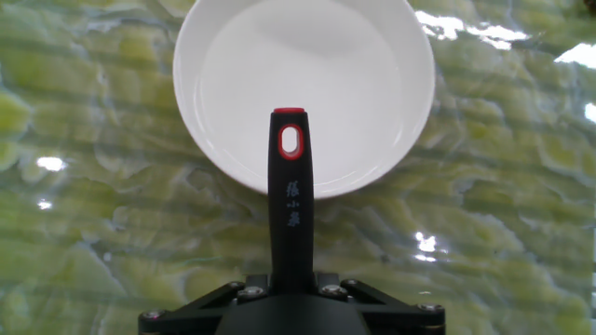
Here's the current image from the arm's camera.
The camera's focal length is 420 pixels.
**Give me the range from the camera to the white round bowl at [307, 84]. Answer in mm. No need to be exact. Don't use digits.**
Three hundred sixty millimetres

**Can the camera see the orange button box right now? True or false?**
False

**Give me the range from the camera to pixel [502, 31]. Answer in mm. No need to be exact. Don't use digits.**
Four hundred four millimetres

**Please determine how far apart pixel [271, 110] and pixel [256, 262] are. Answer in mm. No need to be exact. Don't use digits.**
One hundred twenty-eight millimetres

